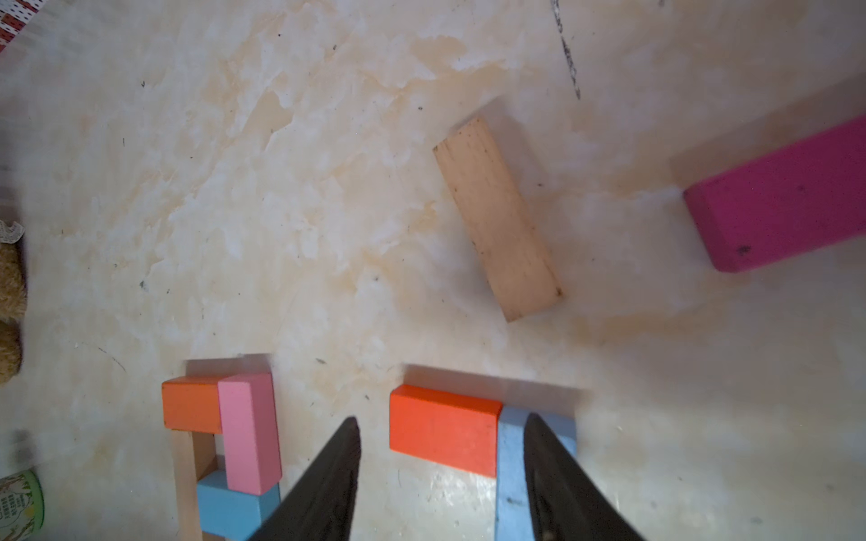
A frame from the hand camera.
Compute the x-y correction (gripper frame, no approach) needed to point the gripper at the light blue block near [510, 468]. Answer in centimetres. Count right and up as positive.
3, -3
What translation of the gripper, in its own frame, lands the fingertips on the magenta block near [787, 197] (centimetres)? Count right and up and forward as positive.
10, 7, 2
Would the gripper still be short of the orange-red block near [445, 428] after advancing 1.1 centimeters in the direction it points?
Yes.
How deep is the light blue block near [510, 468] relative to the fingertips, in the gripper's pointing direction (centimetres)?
1
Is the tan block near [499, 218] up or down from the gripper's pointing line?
up
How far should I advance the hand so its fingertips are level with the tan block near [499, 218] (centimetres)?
5
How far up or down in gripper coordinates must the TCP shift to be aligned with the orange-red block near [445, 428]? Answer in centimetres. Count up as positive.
-3
